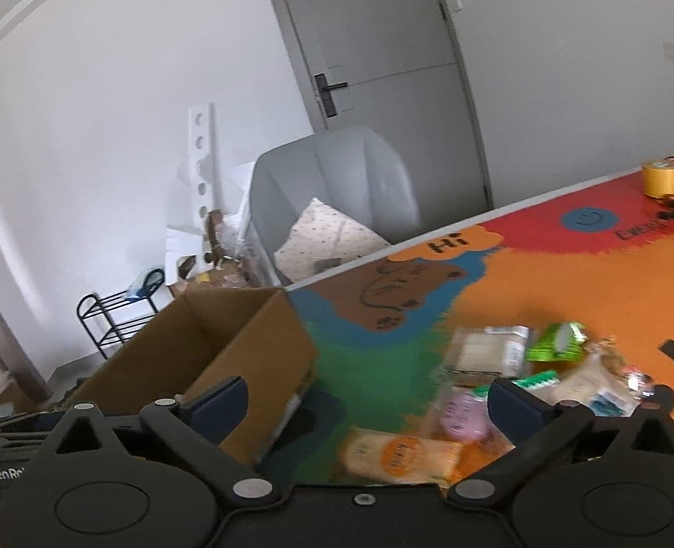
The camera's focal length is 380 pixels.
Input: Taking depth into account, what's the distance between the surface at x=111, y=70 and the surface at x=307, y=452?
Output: about 2152 millimetres
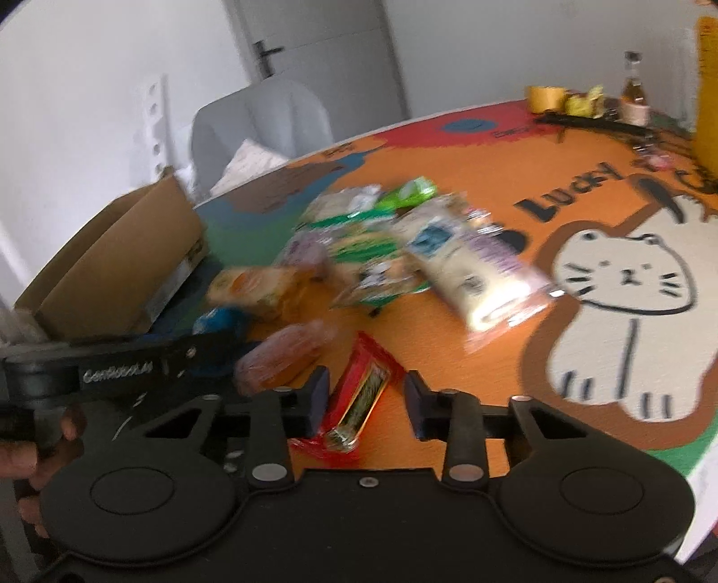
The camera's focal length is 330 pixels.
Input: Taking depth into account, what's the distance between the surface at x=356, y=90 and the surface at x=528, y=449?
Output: about 2139 millimetres
